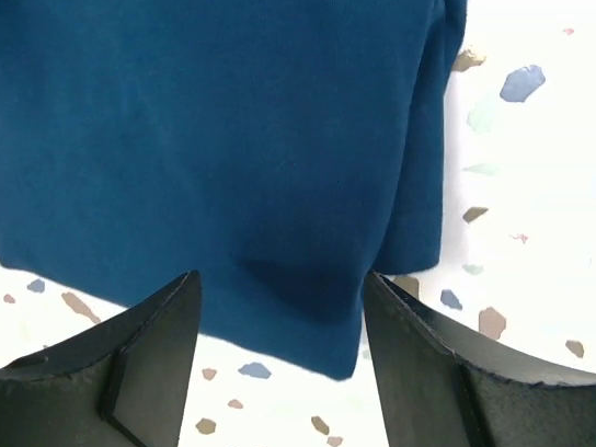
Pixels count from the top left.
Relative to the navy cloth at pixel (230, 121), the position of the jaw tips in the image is lower.
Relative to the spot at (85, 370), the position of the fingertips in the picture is higher.
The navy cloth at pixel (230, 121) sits 0.06 meters from the gripper's fingertips.
